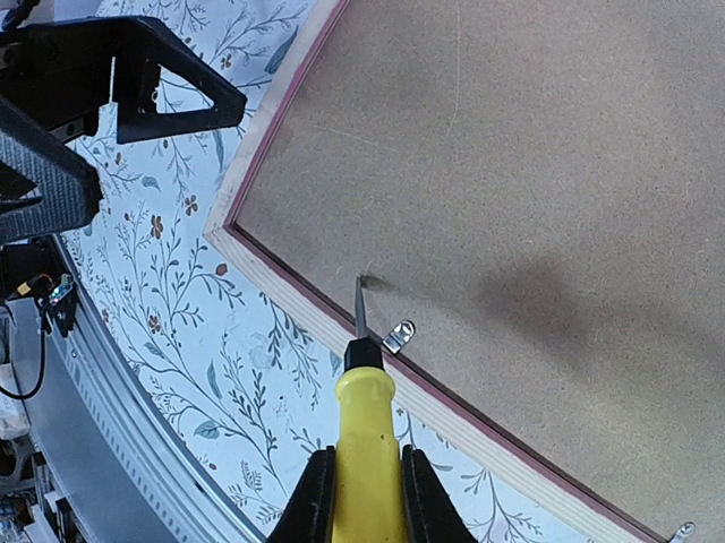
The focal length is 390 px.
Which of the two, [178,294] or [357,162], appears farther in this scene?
[178,294]

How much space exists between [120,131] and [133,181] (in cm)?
13.4

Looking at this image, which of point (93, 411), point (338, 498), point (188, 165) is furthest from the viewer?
point (93, 411)

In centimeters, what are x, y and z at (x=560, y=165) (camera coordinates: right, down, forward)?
(7.8, -4.1, 13.6)

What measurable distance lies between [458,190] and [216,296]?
16.6cm

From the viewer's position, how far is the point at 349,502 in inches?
2.66

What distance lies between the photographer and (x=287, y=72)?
18.3 cm

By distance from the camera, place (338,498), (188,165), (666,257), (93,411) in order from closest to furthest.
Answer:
(338,498) < (666,257) < (188,165) < (93,411)

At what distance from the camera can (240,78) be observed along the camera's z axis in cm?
22.3

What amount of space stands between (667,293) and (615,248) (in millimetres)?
29

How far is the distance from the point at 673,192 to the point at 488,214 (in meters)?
0.079

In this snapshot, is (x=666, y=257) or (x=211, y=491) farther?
(x=211, y=491)

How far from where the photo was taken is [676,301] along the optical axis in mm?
117

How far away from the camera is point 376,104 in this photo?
170mm

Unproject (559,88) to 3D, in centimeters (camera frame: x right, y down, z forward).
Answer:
(8.0, -7.4, 13.3)

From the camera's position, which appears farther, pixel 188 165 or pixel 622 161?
pixel 188 165

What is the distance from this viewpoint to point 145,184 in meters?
0.273

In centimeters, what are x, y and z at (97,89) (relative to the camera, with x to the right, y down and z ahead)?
(-13.4, -9.0, 14.7)

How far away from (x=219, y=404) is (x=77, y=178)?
0.690ft

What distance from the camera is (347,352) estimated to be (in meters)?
0.126

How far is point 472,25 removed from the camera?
0.146m

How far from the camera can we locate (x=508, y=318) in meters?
0.150

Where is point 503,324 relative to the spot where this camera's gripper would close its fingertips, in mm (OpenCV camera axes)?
(56, -30, 57)

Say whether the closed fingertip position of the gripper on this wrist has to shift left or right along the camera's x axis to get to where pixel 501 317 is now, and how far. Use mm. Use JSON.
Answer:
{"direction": "right", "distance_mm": 55}

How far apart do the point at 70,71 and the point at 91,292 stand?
27.5 cm

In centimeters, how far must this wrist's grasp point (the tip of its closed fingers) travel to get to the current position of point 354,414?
1.5

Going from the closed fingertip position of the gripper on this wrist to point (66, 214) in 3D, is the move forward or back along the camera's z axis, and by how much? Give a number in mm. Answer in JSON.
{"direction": "back", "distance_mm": 17}
